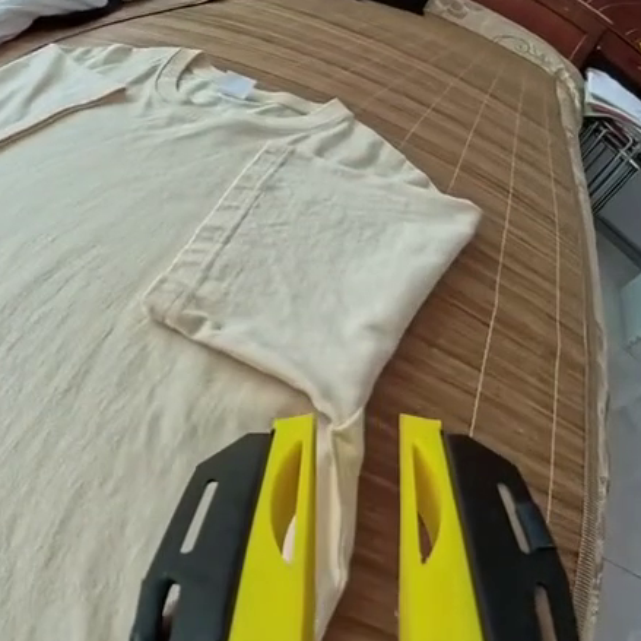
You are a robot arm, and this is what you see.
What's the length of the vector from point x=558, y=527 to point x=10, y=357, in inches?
~15.0 inches
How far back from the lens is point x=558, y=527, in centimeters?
~23.1 centimeters
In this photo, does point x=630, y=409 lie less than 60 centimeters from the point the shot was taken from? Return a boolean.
False
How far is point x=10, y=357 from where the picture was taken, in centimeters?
~21.2 centimeters
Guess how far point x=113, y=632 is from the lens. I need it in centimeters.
~13.6 centimeters
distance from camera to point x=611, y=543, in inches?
~35.9 inches
